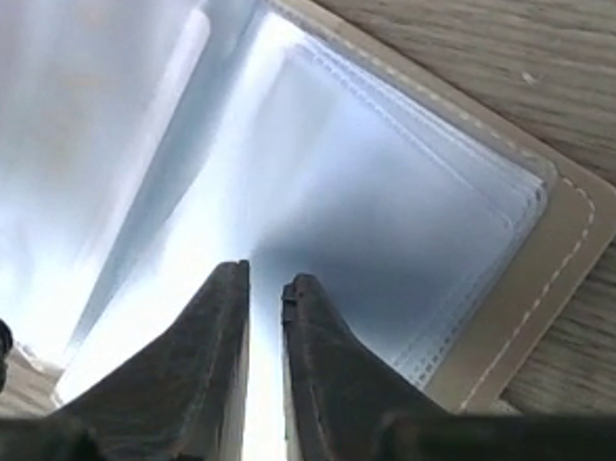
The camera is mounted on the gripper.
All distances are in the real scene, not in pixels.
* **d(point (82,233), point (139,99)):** 3 cm.
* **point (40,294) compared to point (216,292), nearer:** Point (216,292).
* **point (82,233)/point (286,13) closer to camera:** Point (286,13).
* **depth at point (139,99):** 16 cm.
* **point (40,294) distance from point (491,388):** 10 cm.
